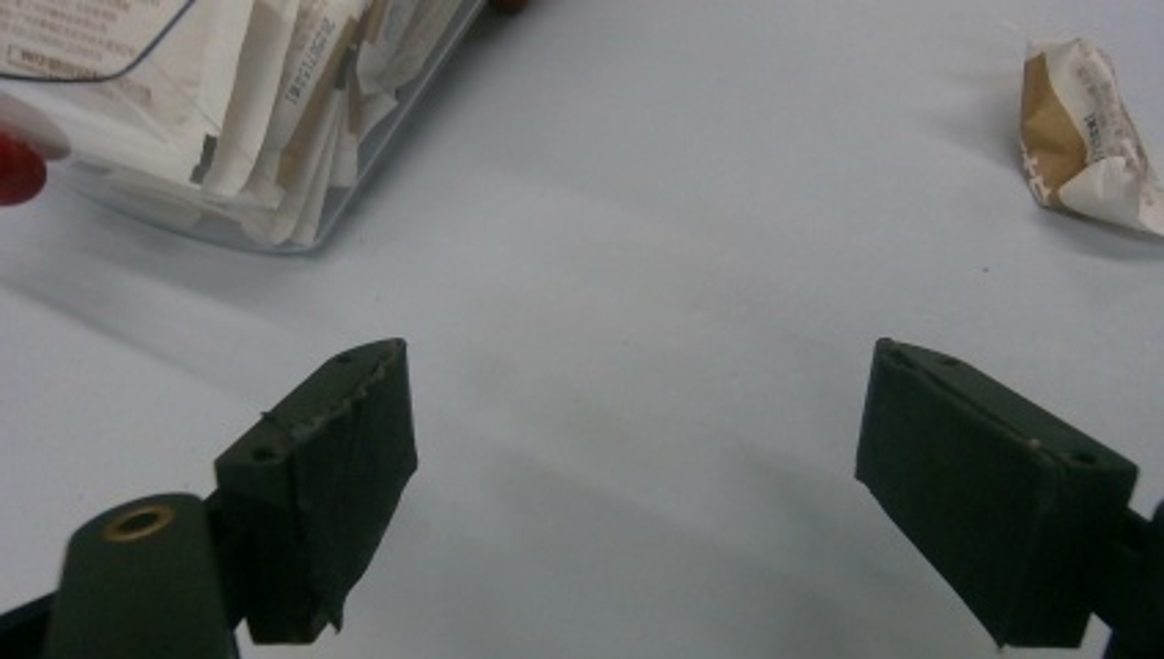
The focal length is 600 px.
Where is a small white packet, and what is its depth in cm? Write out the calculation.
Location: (1085, 157)
Edge pixels: (1038, 44), (1109, 220)
Apparent span = √((1109 − 1038)² + (220 − 44)²) = 190 px
True span ≈ 4.5 cm
Distance from the camera = focal length × true span / apparent span = 600 × 4.5 / 190 = 14.2 cm
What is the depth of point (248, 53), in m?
0.124
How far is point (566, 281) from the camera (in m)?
0.144
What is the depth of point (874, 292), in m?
0.138
